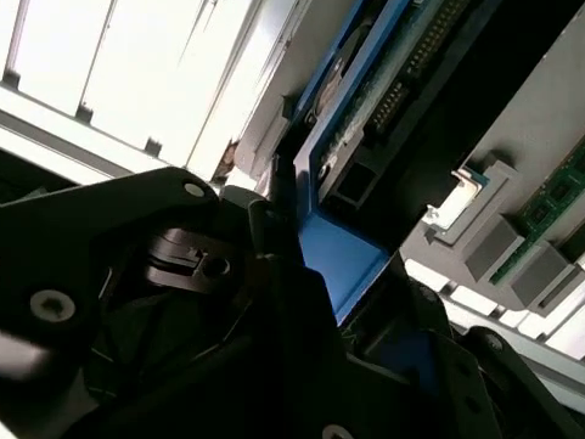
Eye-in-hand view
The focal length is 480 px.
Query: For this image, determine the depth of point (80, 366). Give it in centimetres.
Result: 6.6
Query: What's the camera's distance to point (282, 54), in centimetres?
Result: 24.4
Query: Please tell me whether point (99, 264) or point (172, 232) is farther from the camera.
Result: point (172, 232)
